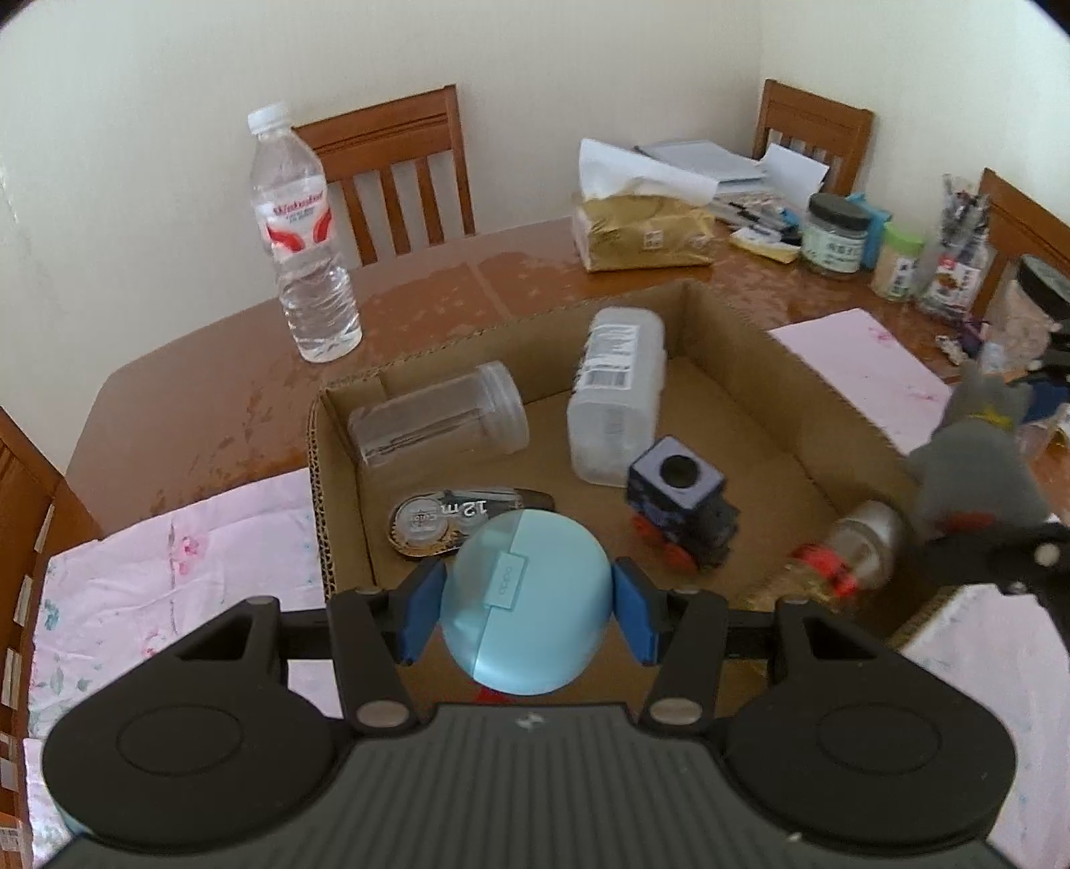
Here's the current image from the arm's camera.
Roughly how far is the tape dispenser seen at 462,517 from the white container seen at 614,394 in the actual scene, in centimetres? My estimate is 9.7 centimetres.
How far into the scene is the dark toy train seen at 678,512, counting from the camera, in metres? Looks like 0.193 metres.
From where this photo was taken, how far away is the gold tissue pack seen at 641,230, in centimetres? Roughly 42.4 centimetres.
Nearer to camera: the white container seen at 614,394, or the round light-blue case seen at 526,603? It's the round light-blue case.
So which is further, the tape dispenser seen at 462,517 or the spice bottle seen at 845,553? I'd go with the tape dispenser.
